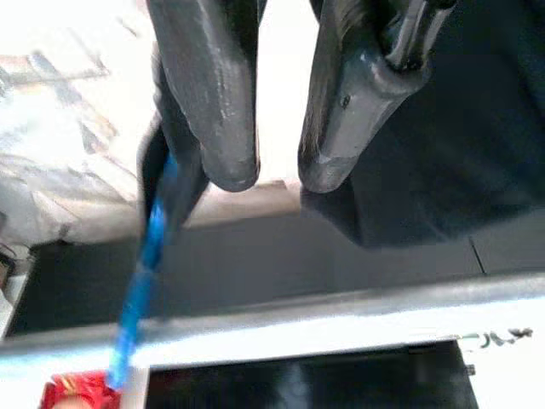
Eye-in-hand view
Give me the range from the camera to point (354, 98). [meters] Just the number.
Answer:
0.060
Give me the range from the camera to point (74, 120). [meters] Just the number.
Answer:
1.080
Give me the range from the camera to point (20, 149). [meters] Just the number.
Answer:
1.177
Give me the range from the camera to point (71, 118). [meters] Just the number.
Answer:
1.073
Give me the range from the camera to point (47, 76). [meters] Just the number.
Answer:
0.947
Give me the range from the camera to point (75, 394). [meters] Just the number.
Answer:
1.184
